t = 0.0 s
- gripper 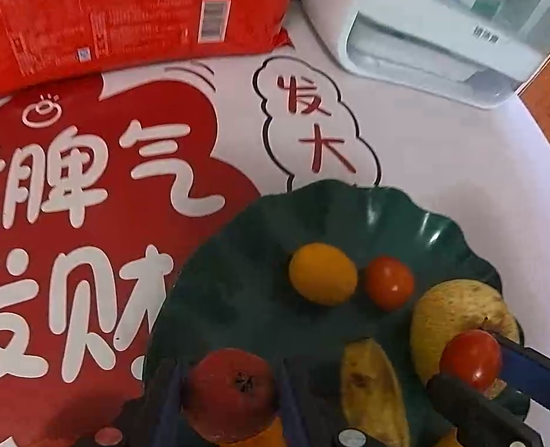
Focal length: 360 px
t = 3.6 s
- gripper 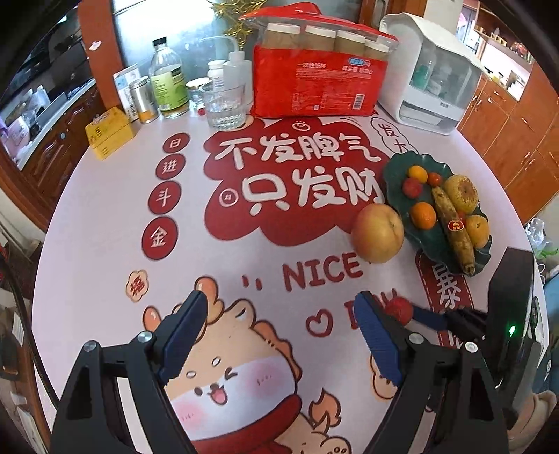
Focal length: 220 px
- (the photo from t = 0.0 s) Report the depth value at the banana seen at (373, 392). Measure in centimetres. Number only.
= 14.4
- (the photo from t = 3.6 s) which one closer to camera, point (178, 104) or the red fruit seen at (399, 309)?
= red fruit seen at (399, 309)
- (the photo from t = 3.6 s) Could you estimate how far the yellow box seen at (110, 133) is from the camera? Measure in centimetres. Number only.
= 30.7
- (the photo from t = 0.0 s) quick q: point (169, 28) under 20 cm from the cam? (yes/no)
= No
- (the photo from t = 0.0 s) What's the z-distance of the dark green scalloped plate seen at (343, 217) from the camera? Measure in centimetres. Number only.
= 21.0
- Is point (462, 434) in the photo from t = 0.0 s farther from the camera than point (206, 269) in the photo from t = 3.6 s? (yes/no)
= No
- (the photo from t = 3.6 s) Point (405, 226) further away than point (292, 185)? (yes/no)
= No
